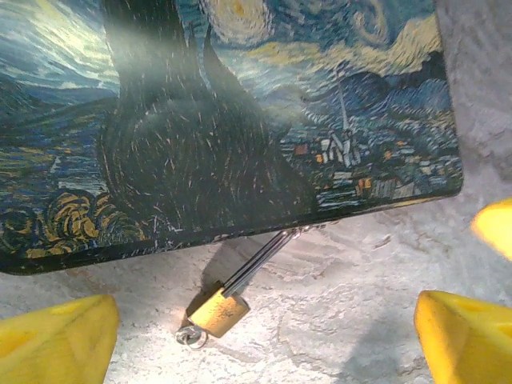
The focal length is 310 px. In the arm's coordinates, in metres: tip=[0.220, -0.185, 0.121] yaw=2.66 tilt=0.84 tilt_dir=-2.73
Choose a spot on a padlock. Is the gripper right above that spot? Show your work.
Padlock: at (218, 310)
Where the gripper would land: (154, 277)
Offset right in the picture ≈ 0.031 m
Offset up in the picture ≈ -0.019 m
Picture right, in the arm's axes = (cos(yaw), sin(yaw)) = (cos(2.66), sin(2.66)) = (-0.886, 0.463)
Picture up, in the arm's axes = (-sin(yaw), cos(yaw)) = (-0.463, -0.886)
Move = offset right · picture right + offset up · picture up = 0.031 · (-0.886, 0.463) + (-0.019) · (-0.463, -0.886) = (-0.019, 0.031) m
Target = tip + move = (0.220, -0.185) + (-0.019, 0.031) = (0.201, -0.154) m
Length of the move = √((-0.019)² + 0.031²) = 0.036 m
Lined up (within 0.02 m)? 0.036 ≥ 0.02, so no
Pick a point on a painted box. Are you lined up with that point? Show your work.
Painted box: at (240, 120)
Where the gripper would land: (154, 277)
Offset right in the picture ≈ 0.003 m
Offset up in the picture ≈ 0.065 m
Picture right, in the arm's axes = (cos(yaw), sin(yaw)) = (cos(2.66), sin(2.66)) = (-0.886, 0.463)
Picture up, in the arm's axes = (-sin(yaw), cos(yaw)) = (-0.463, -0.886)
Move = offset right · picture right + offset up · picture up = 0.003 · (-0.886, 0.463) + 0.065 · (-0.463, -0.886) = (-0.033, -0.056) m
Target = tip + move = (0.220, -0.185) + (-0.033, -0.056) = (0.187, -0.241) m
Length of the move = √((-0.033)² + (-0.056)²) = 0.065 m
Lined up (within 0.02 m)? 0.065 ≥ 0.02, so no
